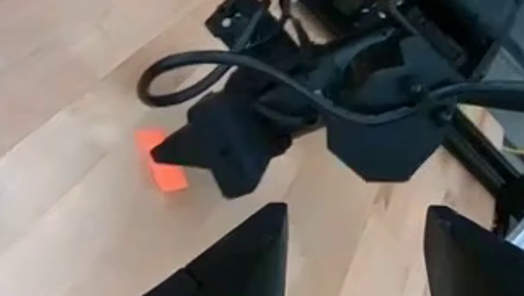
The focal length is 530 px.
### What's the lateral misalignment of the orange eraser relative to the jaws? I need it in inches. Answer in JSON. Use signs: + is left.
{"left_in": 5}

### How far forward of the tool tip is the orange eraser, along the tool axis? I need it in inches. Answer in JSON.
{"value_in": 12}

